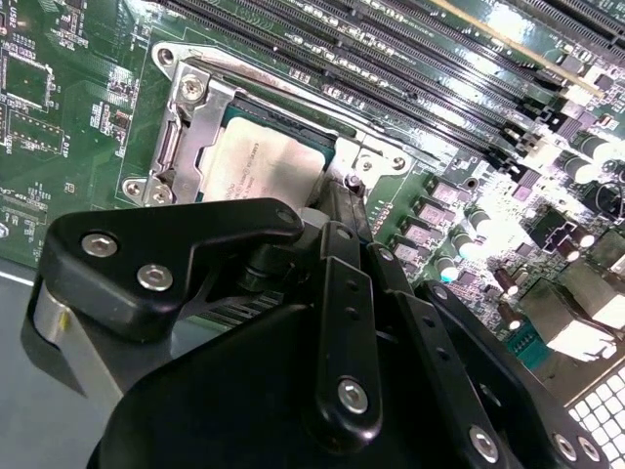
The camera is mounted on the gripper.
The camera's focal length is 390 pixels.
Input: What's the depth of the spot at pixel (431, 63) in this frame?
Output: Around 13.4 centimetres.
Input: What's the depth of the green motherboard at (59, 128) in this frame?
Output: Around 15.1 centimetres.
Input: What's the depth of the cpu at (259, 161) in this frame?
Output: Around 14.7 centimetres.
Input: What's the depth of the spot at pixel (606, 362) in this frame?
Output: Around 16.4 centimetres.
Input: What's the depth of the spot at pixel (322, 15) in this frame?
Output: Around 12.7 centimetres.
